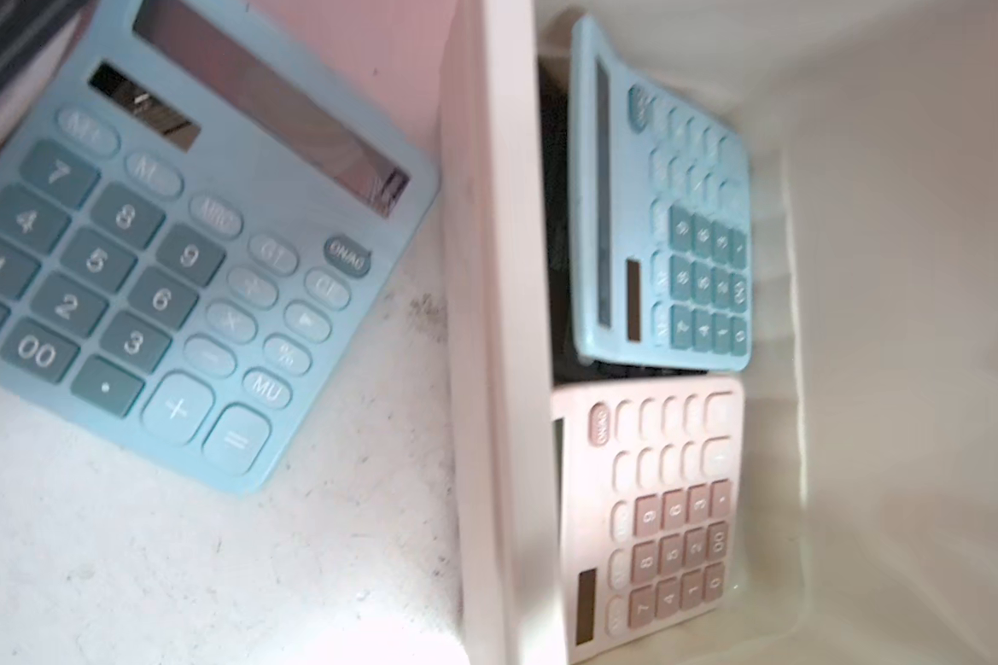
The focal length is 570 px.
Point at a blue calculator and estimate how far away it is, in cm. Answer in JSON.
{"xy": [173, 242], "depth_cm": 19.9}
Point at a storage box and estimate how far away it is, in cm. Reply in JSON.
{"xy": [834, 22], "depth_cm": 25.1}
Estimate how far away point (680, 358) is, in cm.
27.3
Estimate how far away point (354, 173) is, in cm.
21.5
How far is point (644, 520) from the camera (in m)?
0.268
